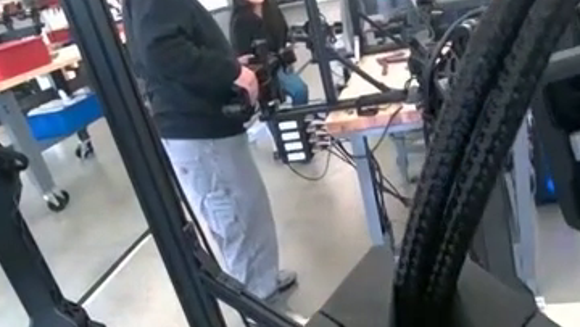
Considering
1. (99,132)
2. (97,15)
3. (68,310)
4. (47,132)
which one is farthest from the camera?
(99,132)

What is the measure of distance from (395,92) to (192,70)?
0.77 m

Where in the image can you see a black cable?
[487, 102]

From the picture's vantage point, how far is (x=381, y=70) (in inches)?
92.18

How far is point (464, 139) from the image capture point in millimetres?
71

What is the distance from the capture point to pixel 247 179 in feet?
6.37

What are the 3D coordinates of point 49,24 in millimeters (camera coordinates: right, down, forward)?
(-1839, -1070, 4385)

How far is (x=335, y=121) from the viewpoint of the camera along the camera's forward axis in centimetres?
192.2

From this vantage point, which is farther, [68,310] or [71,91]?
[71,91]

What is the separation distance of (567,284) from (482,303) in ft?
7.44

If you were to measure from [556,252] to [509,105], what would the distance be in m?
2.47

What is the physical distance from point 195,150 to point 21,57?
99.09 inches

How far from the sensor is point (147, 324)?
97.69 inches

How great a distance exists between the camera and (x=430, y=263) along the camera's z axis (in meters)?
0.08

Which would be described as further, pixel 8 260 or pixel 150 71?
pixel 150 71

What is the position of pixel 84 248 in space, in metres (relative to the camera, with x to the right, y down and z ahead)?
(-1.212, 0.516, 3.320)

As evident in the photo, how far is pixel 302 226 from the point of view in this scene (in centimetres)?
293.8

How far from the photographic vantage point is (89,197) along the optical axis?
4119mm
